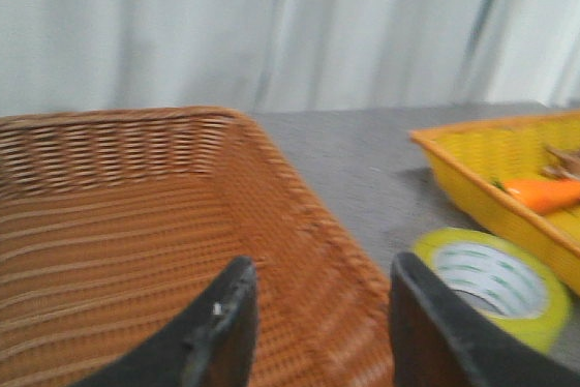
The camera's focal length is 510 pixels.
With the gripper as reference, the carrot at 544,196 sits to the right.
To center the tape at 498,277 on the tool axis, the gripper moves 14.0 cm to the right and 14.6 cm down.
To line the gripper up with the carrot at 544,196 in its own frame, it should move 22.0 cm to the right and 12.7 cm down.
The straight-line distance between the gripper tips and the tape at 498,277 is 31.6 cm.
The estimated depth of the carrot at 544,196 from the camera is 49.8 cm.
